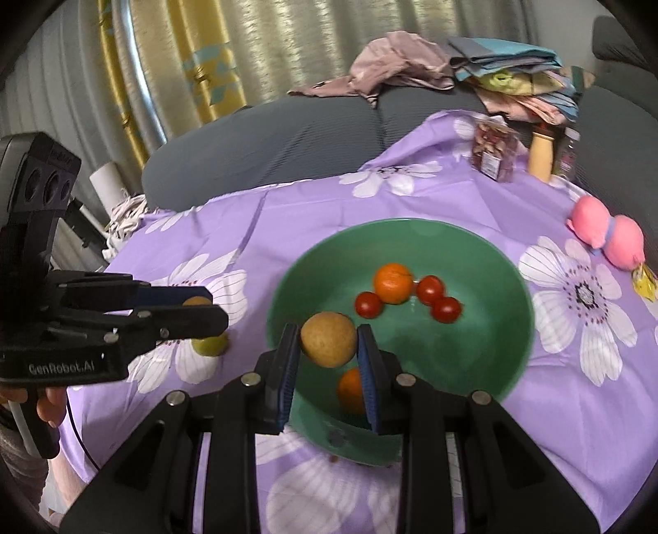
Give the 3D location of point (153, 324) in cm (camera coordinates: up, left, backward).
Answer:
(-2.5, 8.0, -9.2)

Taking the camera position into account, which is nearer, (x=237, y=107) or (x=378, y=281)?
(x=378, y=281)

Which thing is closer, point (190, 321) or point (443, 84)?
point (190, 321)

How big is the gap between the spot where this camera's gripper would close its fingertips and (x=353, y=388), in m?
0.063

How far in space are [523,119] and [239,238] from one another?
27.59 inches

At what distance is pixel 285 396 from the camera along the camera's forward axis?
0.244 feet

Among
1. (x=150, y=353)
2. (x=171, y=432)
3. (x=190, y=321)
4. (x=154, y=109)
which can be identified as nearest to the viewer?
(x=171, y=432)

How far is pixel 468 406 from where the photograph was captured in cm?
6.2

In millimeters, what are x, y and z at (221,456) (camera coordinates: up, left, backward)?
(-46, 26, -45)

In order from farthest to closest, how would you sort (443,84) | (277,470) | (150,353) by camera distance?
(443,84), (150,353), (277,470)

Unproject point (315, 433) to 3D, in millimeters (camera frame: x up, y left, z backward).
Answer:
(-91, 9, -118)

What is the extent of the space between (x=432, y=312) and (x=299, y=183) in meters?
0.434

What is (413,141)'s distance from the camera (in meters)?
0.484

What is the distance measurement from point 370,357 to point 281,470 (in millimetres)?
126

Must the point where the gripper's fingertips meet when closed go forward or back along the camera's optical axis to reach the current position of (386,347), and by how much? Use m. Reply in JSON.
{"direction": "forward", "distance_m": 0.096}

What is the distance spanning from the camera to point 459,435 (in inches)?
2.39

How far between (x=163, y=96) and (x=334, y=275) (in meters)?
1.153

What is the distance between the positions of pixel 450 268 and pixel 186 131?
1175mm

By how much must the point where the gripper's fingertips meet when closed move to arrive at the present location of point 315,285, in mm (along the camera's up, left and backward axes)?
(20, 16, -113)

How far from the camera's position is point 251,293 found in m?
0.292

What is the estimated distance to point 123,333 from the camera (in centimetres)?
7.5

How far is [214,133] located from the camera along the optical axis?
574 millimetres

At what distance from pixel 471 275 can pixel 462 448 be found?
0.194 metres

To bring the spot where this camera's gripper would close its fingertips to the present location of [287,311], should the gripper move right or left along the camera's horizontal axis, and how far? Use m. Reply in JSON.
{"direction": "left", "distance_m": 0.037}

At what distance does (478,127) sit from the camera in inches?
16.10

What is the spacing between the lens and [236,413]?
6.1cm

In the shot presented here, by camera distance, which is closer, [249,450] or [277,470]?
[249,450]
